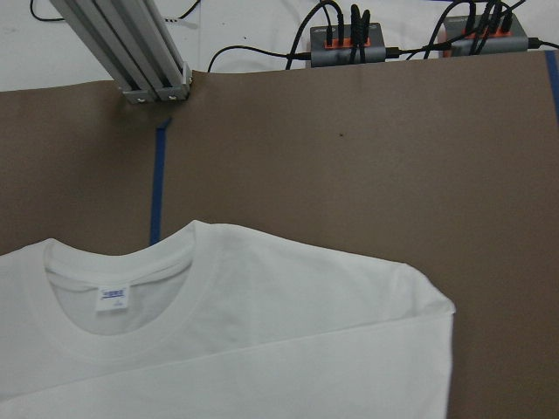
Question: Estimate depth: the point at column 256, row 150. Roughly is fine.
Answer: ~41 cm

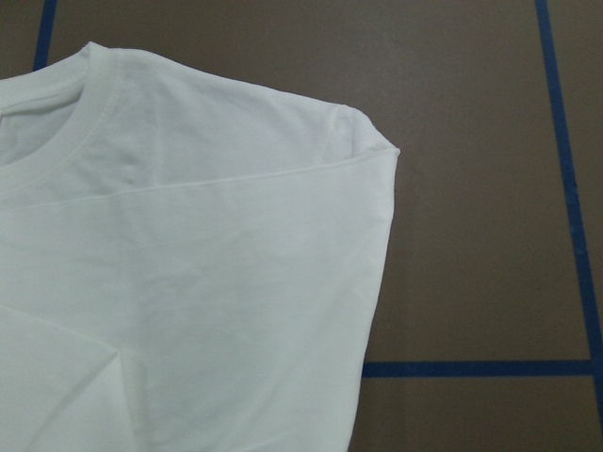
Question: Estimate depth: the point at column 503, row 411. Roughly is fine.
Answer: ~28 cm

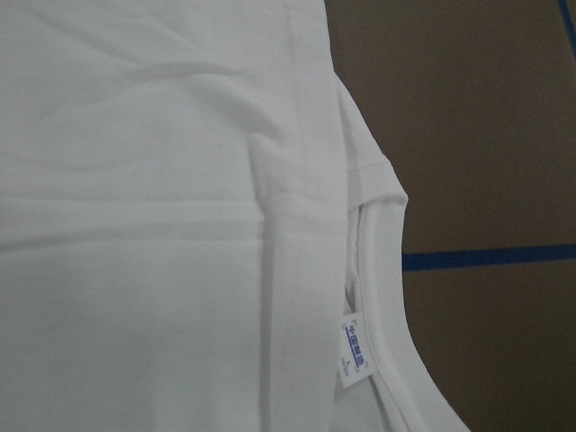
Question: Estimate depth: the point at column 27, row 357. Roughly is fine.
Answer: ~16 cm

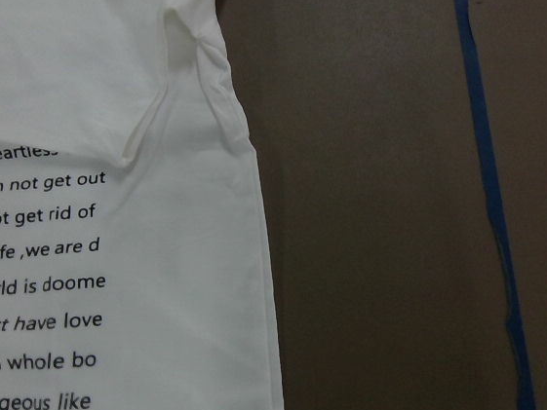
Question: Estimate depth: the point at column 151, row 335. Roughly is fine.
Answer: ~26 cm

